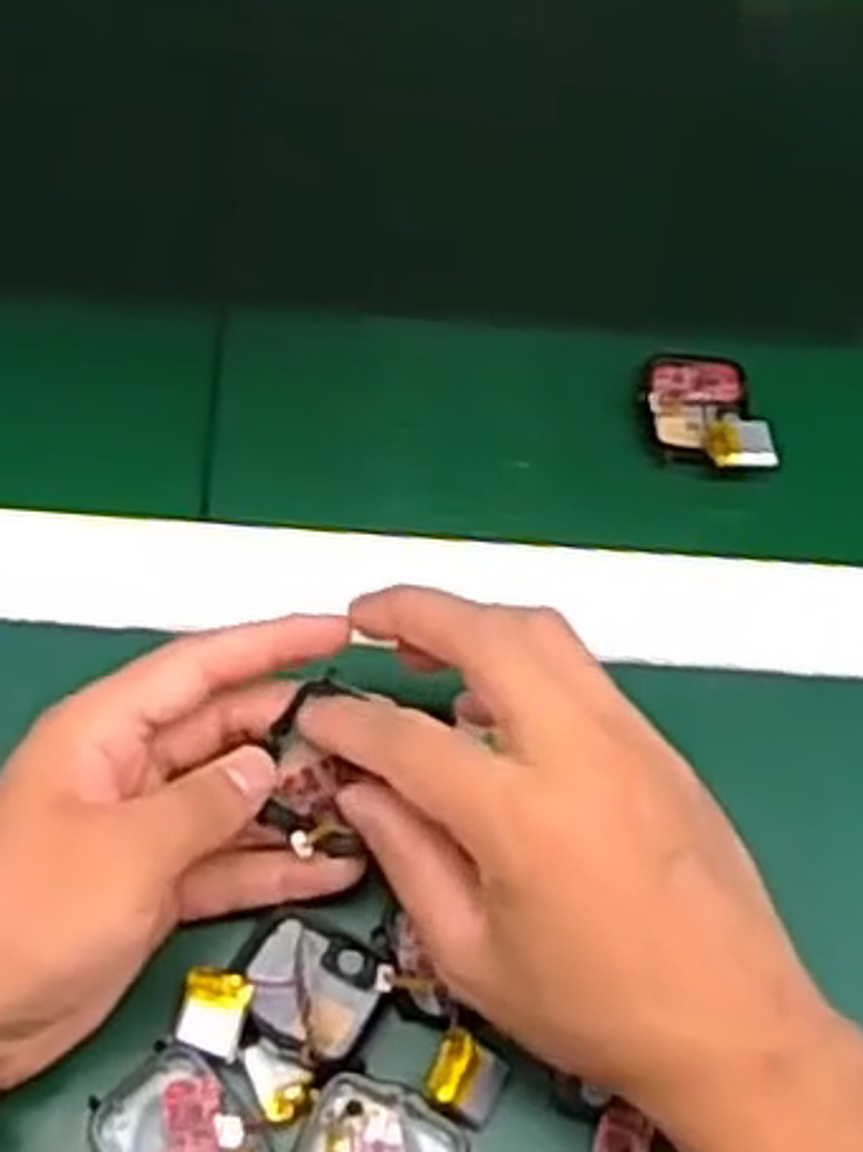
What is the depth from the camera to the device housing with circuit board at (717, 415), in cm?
55.8
